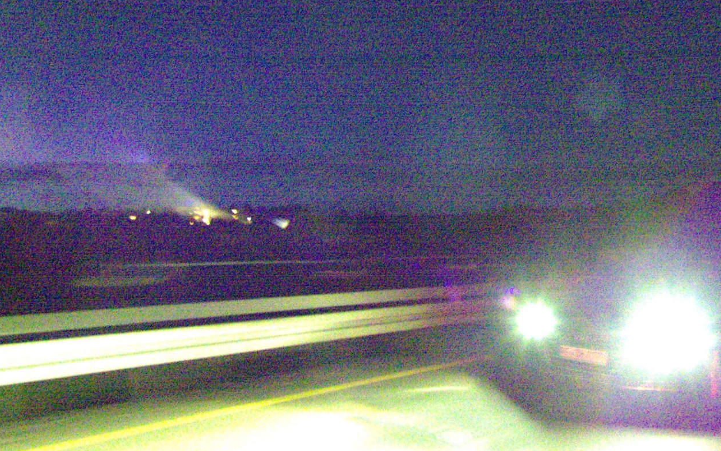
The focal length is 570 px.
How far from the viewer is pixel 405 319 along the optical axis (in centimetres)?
751

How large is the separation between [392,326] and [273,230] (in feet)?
36.0

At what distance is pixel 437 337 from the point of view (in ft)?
34.4

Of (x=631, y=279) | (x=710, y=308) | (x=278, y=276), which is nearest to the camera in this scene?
(x=710, y=308)

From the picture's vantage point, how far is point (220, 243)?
36.4m

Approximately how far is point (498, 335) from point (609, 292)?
3245 millimetres

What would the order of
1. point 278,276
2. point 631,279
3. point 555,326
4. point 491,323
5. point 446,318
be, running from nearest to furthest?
point 555,326, point 631,279, point 446,318, point 491,323, point 278,276

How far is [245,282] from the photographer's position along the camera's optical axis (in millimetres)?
18773

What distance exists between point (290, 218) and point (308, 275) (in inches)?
135

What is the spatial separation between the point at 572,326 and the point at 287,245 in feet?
43.7

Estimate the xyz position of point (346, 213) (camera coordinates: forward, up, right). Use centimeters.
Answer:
(1812, 35, -46)

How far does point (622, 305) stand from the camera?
5836 mm

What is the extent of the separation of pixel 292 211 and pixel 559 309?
43.4 ft

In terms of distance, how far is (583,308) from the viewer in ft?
19.5

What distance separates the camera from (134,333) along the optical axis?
22.9 ft

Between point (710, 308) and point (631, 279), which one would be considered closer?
point (710, 308)

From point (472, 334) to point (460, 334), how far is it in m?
0.32

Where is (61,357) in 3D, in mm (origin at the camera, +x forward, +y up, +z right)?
(73044, -16544, -38852)

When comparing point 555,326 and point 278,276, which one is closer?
point 555,326

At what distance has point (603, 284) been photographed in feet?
22.8

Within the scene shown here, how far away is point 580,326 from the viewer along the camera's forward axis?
5.96 meters

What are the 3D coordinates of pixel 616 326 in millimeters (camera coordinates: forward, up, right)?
(5513, -932, 2454)

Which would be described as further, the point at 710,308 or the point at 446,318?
the point at 446,318
